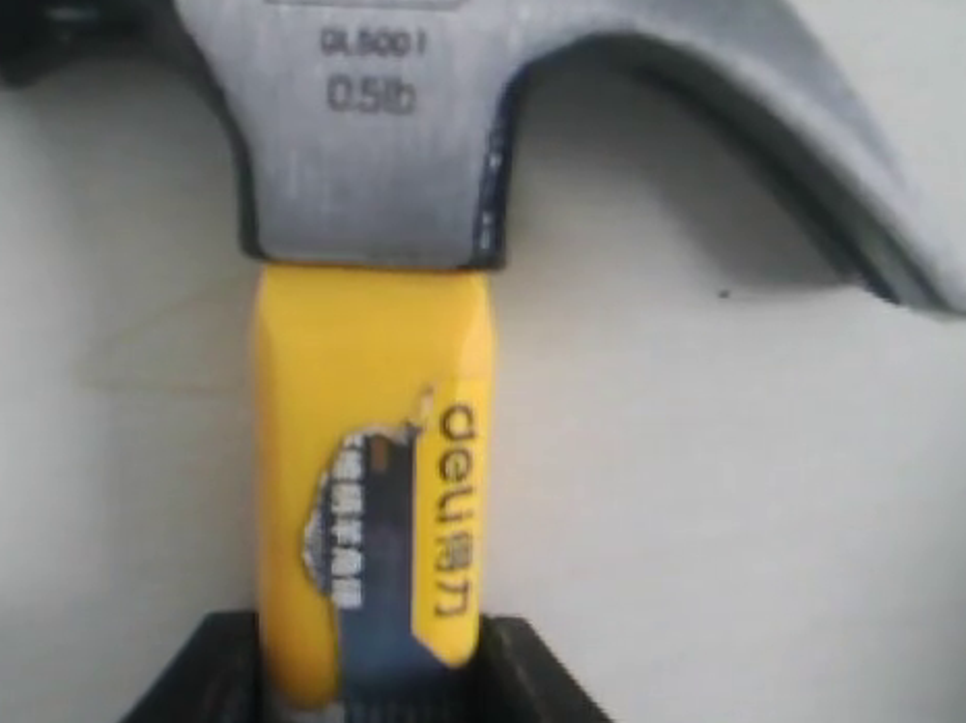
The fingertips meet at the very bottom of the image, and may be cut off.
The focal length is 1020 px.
Estimate the distance from the fingertips to the hammer at column 363, row 85.
6.9 cm.

